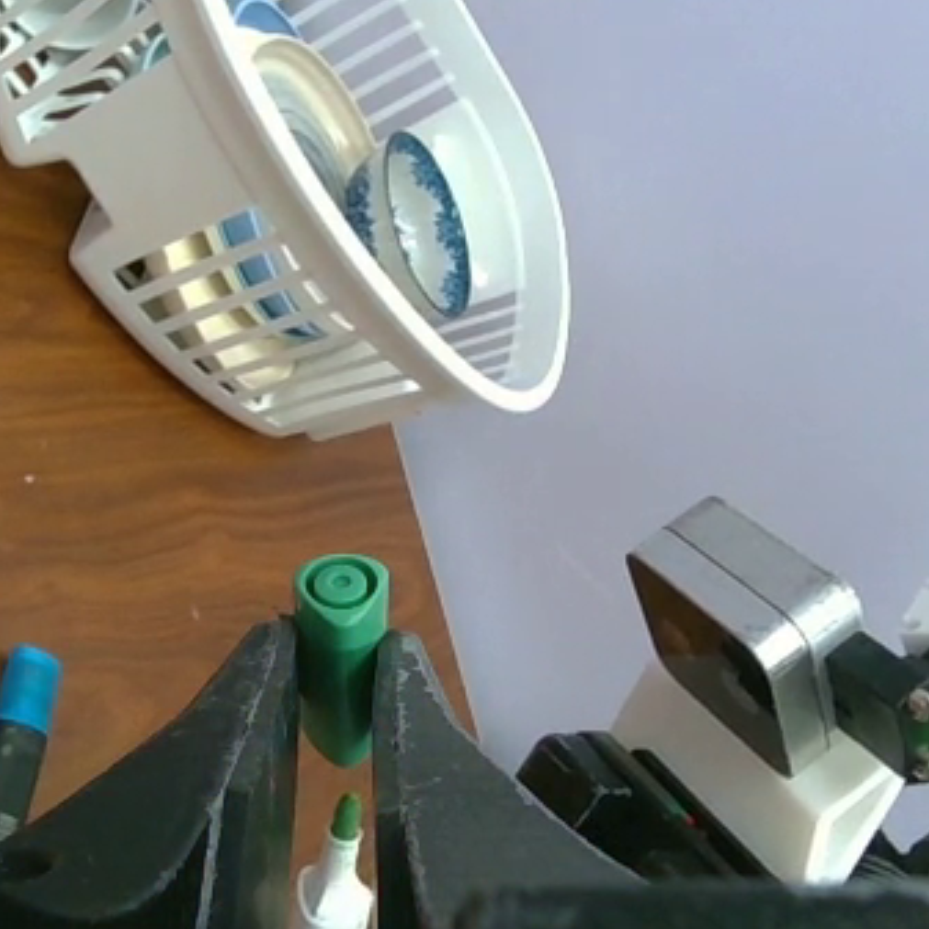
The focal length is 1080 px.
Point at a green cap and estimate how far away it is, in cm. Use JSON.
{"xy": [343, 588], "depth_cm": 13.6}
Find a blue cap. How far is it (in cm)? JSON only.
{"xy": [31, 671], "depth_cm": 44.0}
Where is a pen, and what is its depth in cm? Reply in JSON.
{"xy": [12, 748], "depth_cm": 42.2}
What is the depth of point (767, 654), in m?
0.188
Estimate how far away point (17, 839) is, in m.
0.078
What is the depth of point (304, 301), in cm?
51.9
